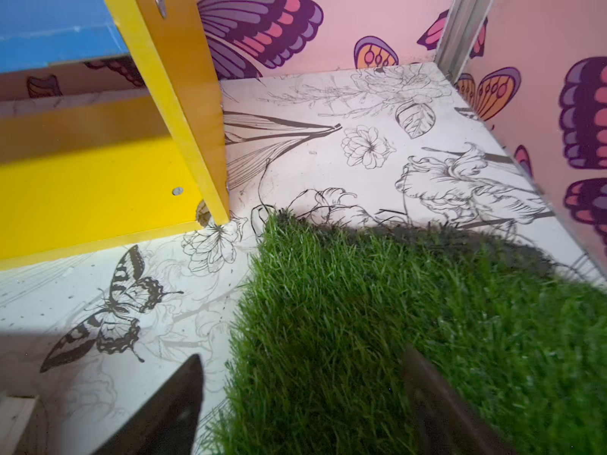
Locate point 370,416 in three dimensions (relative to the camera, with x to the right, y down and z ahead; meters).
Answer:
(0.033, 0.088, 0.129)

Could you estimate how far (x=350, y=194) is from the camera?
0.786 feet

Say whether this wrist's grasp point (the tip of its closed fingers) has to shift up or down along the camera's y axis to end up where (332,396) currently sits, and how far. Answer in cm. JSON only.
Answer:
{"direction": "down", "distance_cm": 3.3}

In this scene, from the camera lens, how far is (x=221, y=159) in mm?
238

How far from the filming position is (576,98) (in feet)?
0.805

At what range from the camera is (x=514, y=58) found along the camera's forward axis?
30.2 centimetres

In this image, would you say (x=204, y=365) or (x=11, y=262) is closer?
(x=204, y=365)

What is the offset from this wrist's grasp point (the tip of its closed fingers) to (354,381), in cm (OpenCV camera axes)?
(2.8, 2.8, 4.2)

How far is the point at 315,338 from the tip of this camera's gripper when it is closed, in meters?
0.054

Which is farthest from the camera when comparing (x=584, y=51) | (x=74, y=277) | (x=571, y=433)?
(x=584, y=51)

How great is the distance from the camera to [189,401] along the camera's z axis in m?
0.084

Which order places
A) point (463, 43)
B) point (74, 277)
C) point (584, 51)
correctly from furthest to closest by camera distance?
1. point (463, 43)
2. point (584, 51)
3. point (74, 277)

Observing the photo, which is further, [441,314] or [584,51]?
[584,51]

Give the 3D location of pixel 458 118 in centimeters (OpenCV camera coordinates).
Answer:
(18.0, -11.9, 29.6)

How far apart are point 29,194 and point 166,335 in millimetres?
195

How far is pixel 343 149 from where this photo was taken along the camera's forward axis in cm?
27.4

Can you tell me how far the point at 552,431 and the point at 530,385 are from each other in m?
0.018

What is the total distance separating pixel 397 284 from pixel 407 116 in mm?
221

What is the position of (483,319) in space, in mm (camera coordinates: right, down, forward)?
(105, 50, 151)

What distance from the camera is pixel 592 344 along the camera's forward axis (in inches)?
5.76

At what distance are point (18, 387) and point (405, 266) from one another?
0.846ft

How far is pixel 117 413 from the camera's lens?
6.13 inches

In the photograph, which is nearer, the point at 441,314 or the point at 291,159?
the point at 441,314

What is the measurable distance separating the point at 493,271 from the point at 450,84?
0.898 ft

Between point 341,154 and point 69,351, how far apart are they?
0.872 feet

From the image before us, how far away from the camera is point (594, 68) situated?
0.228 m

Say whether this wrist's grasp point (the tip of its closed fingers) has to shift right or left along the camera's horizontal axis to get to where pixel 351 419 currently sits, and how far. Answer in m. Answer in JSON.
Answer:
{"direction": "right", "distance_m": 0.025}
